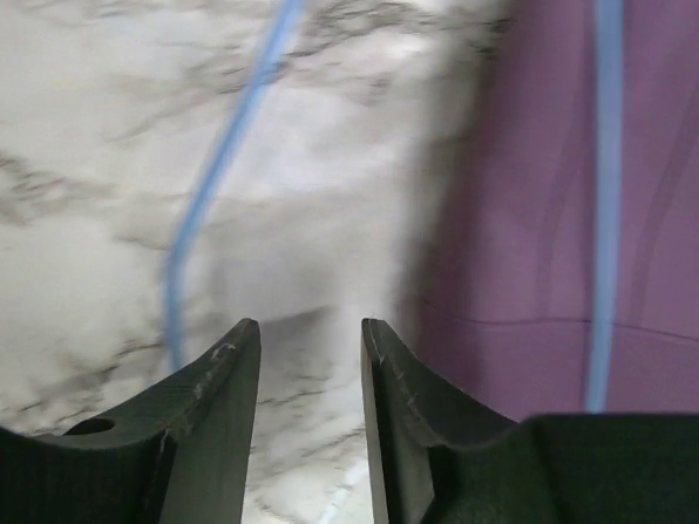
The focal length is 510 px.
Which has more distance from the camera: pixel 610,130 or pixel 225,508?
pixel 610,130
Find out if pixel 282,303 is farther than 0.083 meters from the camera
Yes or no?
yes
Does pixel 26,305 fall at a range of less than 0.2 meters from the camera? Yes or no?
yes
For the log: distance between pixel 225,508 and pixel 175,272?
0.080 meters
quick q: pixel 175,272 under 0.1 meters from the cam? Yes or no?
no
